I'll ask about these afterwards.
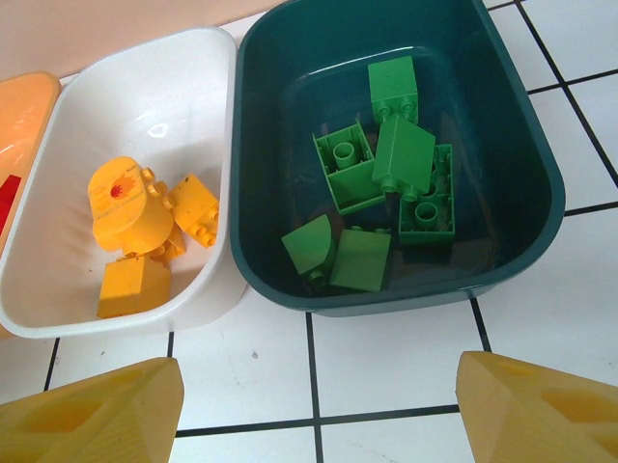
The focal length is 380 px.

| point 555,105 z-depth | 10.4 inches |
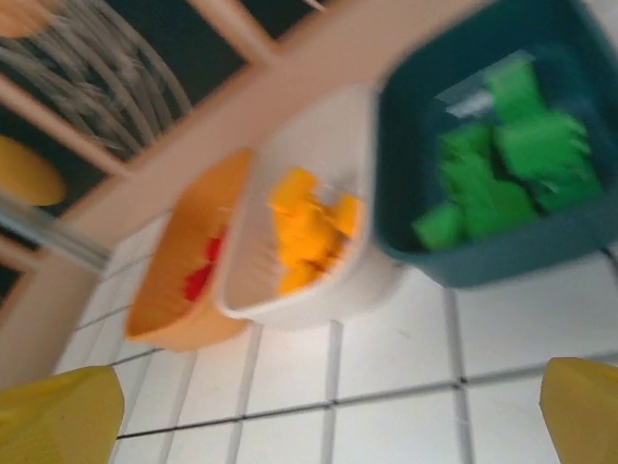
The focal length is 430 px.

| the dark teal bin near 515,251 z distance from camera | 9.1 inches |
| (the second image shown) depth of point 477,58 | 15.0 inches |
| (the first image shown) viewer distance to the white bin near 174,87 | 13.7 inches |
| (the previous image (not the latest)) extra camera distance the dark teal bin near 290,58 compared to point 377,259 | 3.4 inches |
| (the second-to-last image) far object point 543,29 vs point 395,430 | Point 543,29 |
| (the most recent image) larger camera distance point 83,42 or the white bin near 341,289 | Point 83,42 |
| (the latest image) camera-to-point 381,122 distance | 14.3 inches |
